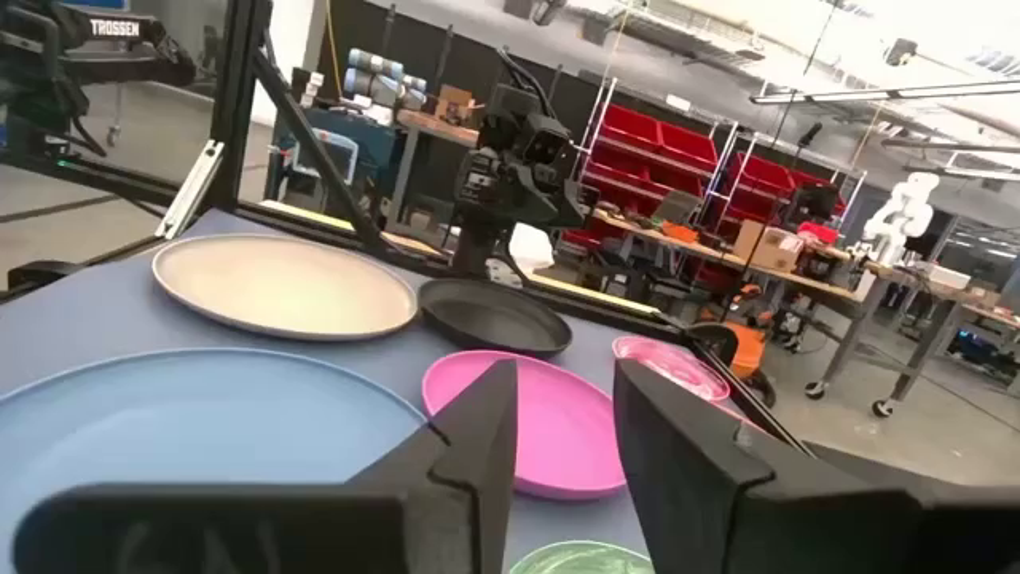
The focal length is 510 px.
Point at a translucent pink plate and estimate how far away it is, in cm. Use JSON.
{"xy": [660, 356], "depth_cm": 70.0}
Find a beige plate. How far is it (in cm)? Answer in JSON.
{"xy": [281, 286], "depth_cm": 54.2}
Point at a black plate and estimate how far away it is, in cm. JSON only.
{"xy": [483, 316], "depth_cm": 64.9}
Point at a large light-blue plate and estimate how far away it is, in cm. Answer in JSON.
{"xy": [211, 415], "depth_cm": 33.3}
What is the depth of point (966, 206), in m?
4.25
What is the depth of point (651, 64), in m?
4.32
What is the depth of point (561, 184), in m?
0.59
